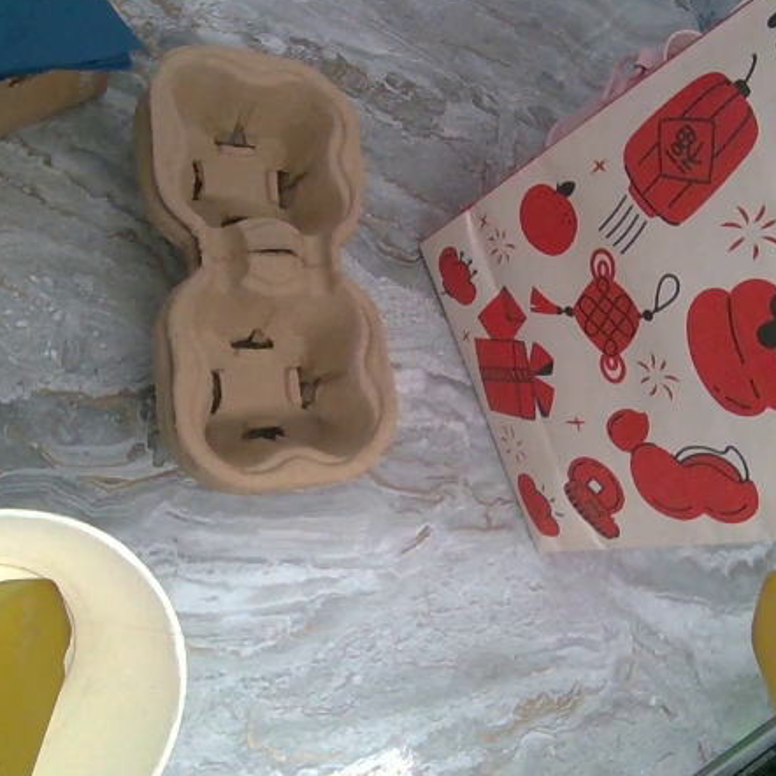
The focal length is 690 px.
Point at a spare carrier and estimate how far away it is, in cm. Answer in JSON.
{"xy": [265, 276], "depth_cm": 31.6}
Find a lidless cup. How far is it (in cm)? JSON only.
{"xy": [114, 610], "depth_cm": 21.1}
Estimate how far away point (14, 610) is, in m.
0.083
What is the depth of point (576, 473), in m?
0.381
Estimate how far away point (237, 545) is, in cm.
33.7
